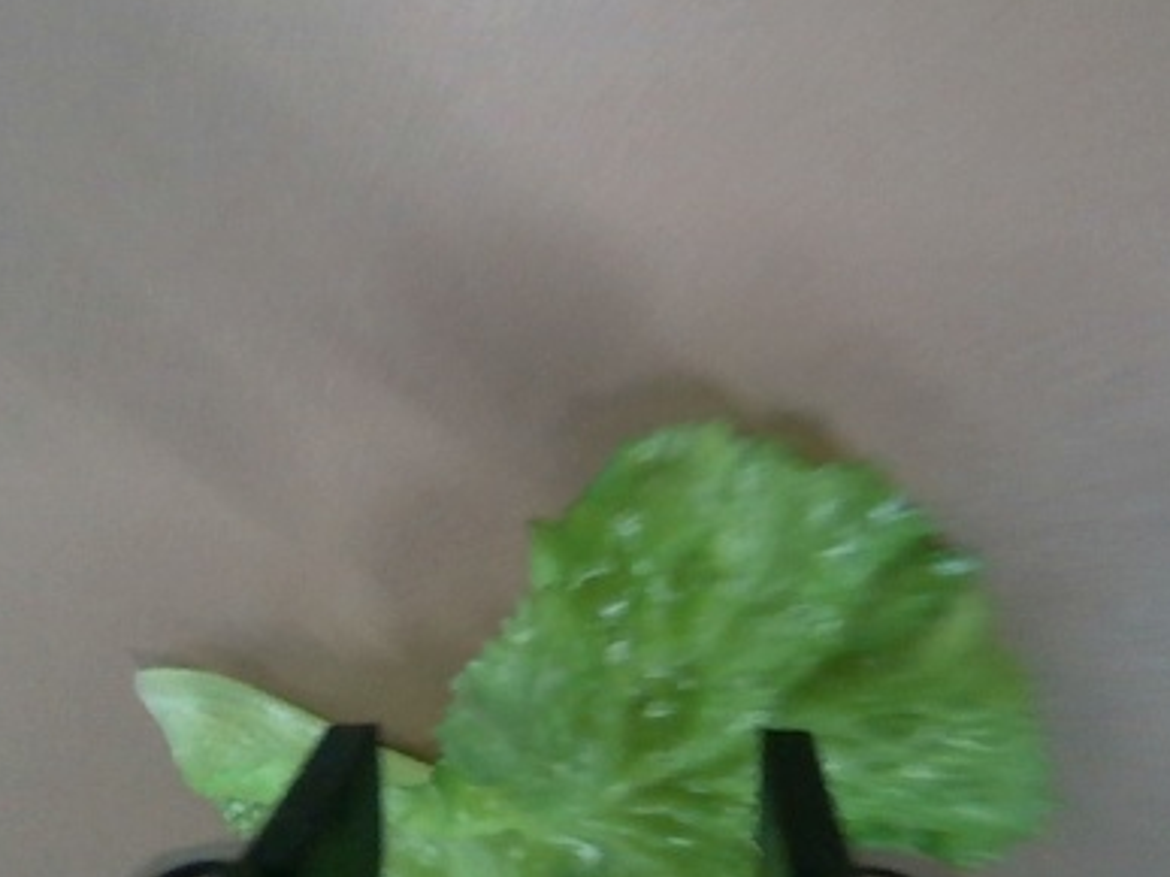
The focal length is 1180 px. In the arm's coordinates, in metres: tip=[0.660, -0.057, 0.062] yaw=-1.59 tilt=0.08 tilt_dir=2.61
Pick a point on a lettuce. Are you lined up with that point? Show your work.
Lettuce: pixel (690, 709)
Going straight down, the gripper lands at: (593, 682)
Offset right in the picture ≈ 0.018 m
Offset up in the picture ≈ -0.005 m
Picture right, in the arm's axes = (cos(yaw), sin(yaw)) = (cos(-1.59), sin(-1.59)) = (-0.019, -1.000)
Picture up, in the arm's axes = (-sin(yaw), cos(yaw)) = (1.000, -0.019)
Move = offset right × picture right + offset up × picture up = 0.018 × (-0.019, -1.000) + (-0.005) × (1.000, -0.019) = (-0.005, -0.018) m
Target = tip + move = (0.660, -0.057) + (-0.005, -0.018) = (0.655, -0.075) m
Distance to move = √((-0.005)² + (-0.018)²) = 0.019 m
Lined up (within 0.02 m)? 0.019 < 0.02, so yes
